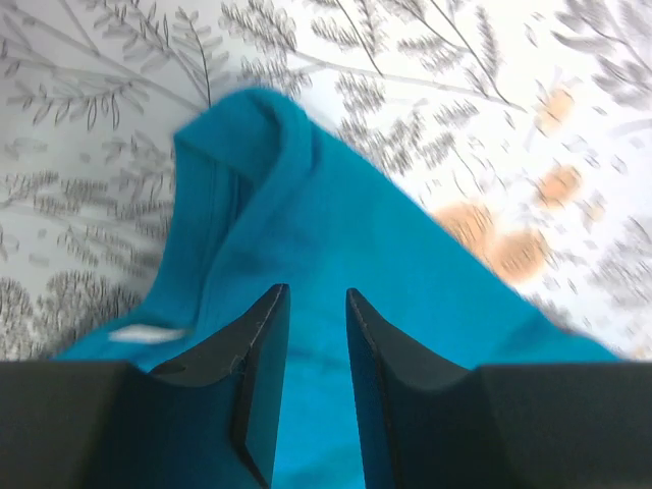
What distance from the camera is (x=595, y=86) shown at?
161 millimetres

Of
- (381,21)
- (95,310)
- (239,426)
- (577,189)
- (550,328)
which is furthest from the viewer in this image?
(550,328)

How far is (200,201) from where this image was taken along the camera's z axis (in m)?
0.147

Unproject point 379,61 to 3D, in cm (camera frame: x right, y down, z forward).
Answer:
(2.2, -6.6, 14.0)

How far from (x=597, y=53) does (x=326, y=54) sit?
10.9 cm

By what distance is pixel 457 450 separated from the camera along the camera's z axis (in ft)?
0.127

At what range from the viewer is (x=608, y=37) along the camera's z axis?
0.153m

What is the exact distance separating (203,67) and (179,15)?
0.052 feet

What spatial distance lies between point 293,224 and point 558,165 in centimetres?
12.2

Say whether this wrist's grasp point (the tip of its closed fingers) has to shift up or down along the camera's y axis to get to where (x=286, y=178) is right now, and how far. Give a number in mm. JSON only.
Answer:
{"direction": "up", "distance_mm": 43}

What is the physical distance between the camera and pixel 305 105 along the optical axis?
14.2cm

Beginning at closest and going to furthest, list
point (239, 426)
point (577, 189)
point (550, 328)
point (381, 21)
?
point (239, 426) < point (381, 21) < point (577, 189) < point (550, 328)

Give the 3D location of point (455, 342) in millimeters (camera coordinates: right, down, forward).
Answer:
(72, 49, 208)

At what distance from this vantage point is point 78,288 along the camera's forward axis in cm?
15.8

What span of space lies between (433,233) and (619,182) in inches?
3.86

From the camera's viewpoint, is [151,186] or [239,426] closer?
[239,426]

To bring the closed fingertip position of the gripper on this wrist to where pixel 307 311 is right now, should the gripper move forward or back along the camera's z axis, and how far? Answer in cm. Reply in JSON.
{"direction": "forward", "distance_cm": 2.8}

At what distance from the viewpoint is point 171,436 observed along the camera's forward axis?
0.044 m

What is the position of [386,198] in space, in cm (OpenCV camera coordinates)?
(2.8, -2.0, 16.2)

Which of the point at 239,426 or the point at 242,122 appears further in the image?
the point at 242,122

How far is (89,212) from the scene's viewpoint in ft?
0.475

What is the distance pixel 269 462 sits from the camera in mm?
102

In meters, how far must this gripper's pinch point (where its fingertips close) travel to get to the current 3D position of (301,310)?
0.029

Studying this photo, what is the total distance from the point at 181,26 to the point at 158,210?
6.3 cm

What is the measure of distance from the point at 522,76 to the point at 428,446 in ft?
0.503

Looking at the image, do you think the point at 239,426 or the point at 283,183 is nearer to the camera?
the point at 239,426

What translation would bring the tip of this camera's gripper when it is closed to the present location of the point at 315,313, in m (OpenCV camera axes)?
(0.000, 0.011, 0.029)
